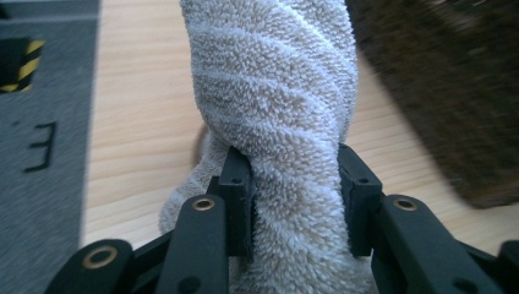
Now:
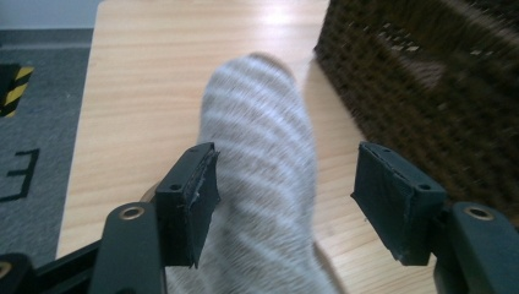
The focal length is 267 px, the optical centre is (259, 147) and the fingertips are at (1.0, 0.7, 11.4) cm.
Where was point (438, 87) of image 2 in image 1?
[476, 28]
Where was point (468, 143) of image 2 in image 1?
[508, 88]
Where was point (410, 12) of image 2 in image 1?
out of view
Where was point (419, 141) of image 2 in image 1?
[450, 91]
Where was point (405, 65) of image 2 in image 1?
[439, 7]
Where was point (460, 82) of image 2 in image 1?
[503, 20]
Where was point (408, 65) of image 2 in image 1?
[442, 7]
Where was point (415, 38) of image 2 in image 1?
out of view
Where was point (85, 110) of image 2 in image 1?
[99, 78]
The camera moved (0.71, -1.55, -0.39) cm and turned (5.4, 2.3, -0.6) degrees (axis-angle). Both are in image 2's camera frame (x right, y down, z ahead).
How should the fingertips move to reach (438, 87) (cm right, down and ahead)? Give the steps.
Match in image 1: (476, 28)
Lens distortion: small
Corrected for the turn = (476, 28) rotated by (-5.4, -2.3, 0.6) degrees = (453, 62)
Parallax in y = 62 - 87 = -25 px
Pixels from centre = 62 - 147 = -85 px
Depth = (focal length * move down - pixels from centre * move ahead) / parallax = (267 * (-1.55) - (-85) * (-0.39)) / (-25) = (-413.85 - 33.15) / (-25) = -447 / (-25) = 17.9 cm
Right of the camera = (x - centre x) * depth / focal length = (438 - 259) * 17.9 / 267 = 12.0 cm
Down from the camera = (y - centre y) * depth / focal length = (87 - 147) * 17.9 / 267 = -4.0 cm
From the fingertips = (right, down, depth) - fingertips = (12.0, -4.0, 17.9) - (1.0, 0.7, 11.4) = (11.0, -4.7, 6.5) cm
Would closing now pinch that exact spot? no
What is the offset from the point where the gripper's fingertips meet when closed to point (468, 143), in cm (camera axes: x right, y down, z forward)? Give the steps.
Match in image 1: (508, 88)
Lens distortion: small
Corrected for the turn = (508, 88) rotated by (-5.4, -2.3, 0.6) degrees = (486, 118)
Parallax in y = 118 - 143 = -25 px
Pixels from centre = 118 - 147 = -29 px
Depth = (focal length * move down - pixels from centre * move ahead) / parallax = (267 * (-1.55) - (-29) * (-0.39)) / (-25) = (-413.85 - 11.31) / (-25) = -425.16 / (-25) = 17.0 cm
Right of the camera = (x - centre x) * depth / focal length = (468 - 259) * 17.0 / 267 = 13.3 cm
Down from the camera = (y - centre y) * depth / focal length = (143 - 147) * 17.0 / 267 = -0.3 cm
From the fingertips = (right, down, depth) - fingertips = (13.3, -0.3, 17.0) - (1.0, 0.7, 11.4) = (12.3, -1.0, 5.6) cm
Would closing now pinch that exact spot? no
